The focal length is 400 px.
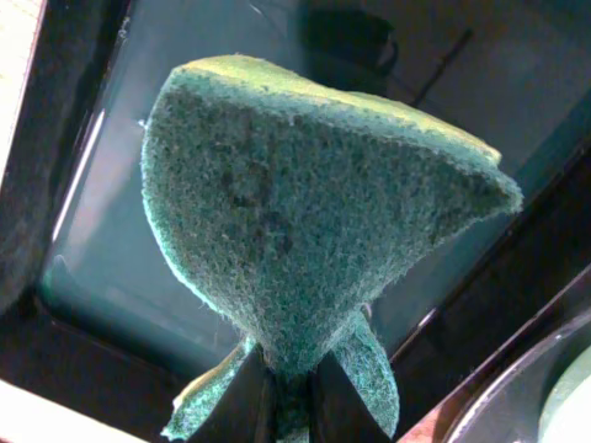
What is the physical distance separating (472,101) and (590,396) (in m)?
0.17

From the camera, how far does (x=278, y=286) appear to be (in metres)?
0.08

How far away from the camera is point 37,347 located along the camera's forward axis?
0.19 meters

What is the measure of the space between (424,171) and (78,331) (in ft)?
0.67

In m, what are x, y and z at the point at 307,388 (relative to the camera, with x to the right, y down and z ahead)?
(0.002, 0.035, 0.084)

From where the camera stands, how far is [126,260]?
189 mm

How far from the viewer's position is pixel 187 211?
0.08 metres

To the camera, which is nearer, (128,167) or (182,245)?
(182,245)

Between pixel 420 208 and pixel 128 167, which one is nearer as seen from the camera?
pixel 420 208

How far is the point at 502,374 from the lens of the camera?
0.626 feet

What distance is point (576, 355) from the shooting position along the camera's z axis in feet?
0.63

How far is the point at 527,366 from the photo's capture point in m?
0.19

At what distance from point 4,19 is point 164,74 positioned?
65mm

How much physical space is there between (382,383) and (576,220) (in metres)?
0.10

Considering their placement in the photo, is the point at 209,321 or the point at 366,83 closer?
the point at 366,83

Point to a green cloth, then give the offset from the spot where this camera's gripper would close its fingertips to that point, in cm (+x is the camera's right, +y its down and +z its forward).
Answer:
[313, 209], offset (0.5, -3.6, -2.2)

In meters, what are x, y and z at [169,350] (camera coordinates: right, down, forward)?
(-0.067, 0.068, 0.211)

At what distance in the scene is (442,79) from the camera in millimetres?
148
